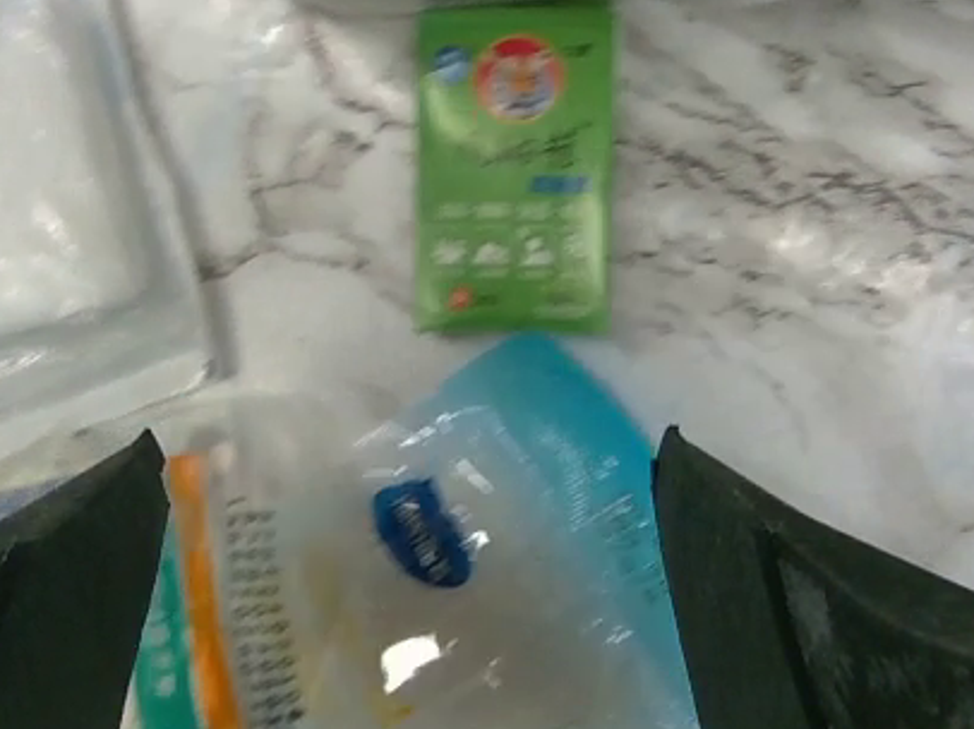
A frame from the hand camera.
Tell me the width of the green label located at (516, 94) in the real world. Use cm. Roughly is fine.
About 3 cm.

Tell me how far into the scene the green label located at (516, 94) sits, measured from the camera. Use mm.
About 164 mm.

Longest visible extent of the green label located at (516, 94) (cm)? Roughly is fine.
About 6 cm.

